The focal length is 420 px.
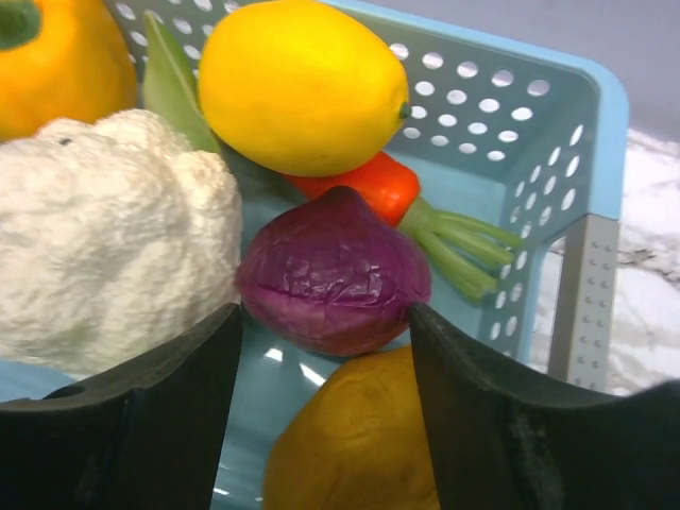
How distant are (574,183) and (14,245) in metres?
0.194

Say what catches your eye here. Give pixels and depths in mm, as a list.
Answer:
- lemon [303, 85]: 135 mm
- carrot [367, 186]: 186 mm
- orange pepper [53, 64]: 163 mm
- white cauliflower [106, 234]: 135 mm
- blue basket [531, 117]: 183 mm

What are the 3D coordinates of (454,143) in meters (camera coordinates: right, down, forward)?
(0.057, -0.058, 0.213)

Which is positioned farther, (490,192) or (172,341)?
(490,192)

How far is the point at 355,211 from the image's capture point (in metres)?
0.150

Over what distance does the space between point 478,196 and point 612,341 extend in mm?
99

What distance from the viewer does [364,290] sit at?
0.136 metres

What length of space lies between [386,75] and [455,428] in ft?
0.357

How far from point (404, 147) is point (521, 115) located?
63mm

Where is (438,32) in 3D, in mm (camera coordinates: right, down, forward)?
(38, -88, 163)

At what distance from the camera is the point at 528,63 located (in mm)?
162

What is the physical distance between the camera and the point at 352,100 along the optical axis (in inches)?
5.37

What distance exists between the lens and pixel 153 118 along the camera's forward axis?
0.522ft

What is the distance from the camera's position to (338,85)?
135 millimetres

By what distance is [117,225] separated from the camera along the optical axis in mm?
136

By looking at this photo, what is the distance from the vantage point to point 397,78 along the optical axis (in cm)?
14.1

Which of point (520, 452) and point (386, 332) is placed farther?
point (386, 332)

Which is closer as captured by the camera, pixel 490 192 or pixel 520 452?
pixel 520 452
